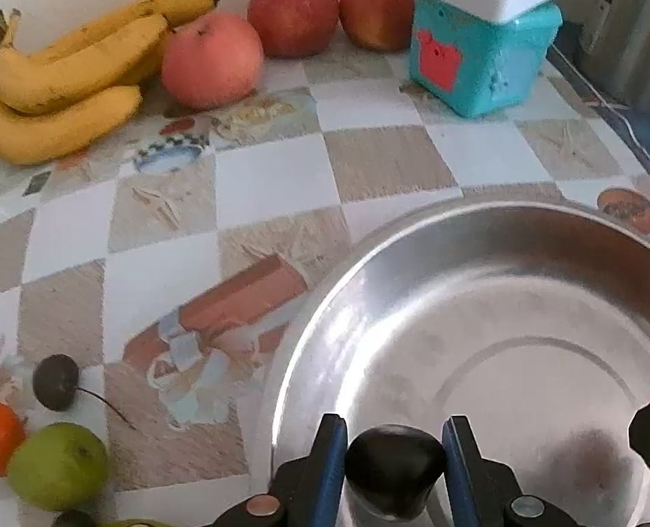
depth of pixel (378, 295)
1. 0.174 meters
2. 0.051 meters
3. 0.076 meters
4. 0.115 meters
1
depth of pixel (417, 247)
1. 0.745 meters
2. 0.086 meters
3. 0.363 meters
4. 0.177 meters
4
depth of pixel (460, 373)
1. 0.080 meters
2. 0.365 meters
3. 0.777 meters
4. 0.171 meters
4
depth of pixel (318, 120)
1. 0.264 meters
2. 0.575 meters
1
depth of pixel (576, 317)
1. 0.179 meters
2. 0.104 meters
1
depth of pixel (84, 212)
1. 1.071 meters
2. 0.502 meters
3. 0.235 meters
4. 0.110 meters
3
